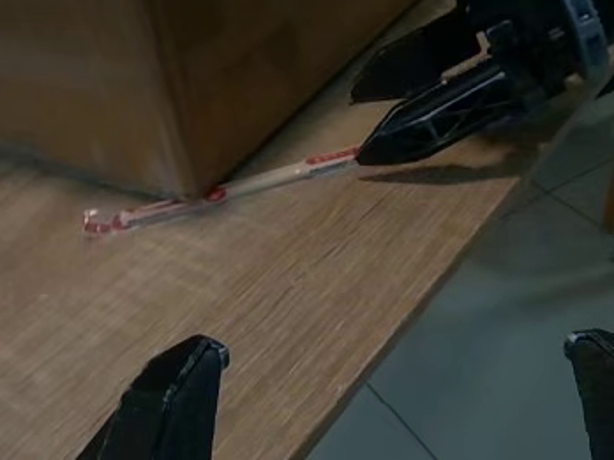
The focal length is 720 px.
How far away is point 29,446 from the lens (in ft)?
0.75

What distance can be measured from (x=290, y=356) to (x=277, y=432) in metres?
0.03

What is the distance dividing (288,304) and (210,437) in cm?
16.8

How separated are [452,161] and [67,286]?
6.95 inches

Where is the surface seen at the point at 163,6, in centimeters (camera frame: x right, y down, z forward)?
(-5.5, -8.6, 28.0)

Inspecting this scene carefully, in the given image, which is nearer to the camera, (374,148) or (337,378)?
(337,378)

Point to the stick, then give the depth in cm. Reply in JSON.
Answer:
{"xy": [221, 192], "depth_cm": 33.0}

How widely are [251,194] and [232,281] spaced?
5.8 centimetres

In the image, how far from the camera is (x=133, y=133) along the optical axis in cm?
31.3

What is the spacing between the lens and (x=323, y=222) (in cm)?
30.5

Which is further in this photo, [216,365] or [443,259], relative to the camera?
[443,259]

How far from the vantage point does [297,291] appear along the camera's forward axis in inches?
10.76

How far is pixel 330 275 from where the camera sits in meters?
0.28

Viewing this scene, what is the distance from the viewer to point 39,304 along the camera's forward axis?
28.4cm

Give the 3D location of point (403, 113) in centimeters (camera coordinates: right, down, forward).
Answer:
(4.4, -5.2, 32.0)

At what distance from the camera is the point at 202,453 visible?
96mm

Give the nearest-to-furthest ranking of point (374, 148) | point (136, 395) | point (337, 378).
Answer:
point (136, 395) < point (337, 378) < point (374, 148)

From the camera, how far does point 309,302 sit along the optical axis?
0.27 m
